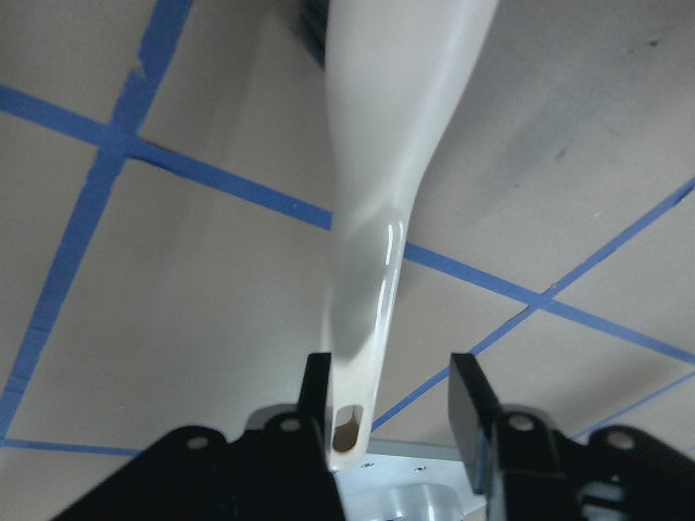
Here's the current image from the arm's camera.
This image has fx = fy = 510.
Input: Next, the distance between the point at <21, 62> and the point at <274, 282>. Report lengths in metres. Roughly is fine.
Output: 0.13m or so.
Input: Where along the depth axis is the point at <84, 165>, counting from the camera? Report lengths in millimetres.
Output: Around 183mm.
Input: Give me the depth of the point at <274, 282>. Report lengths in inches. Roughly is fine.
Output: It's 10in away.
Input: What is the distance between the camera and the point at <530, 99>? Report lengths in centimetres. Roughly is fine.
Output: The camera is 20cm from the point at <530, 99>.
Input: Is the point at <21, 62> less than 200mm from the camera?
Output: yes
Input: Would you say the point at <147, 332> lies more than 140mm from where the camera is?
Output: yes
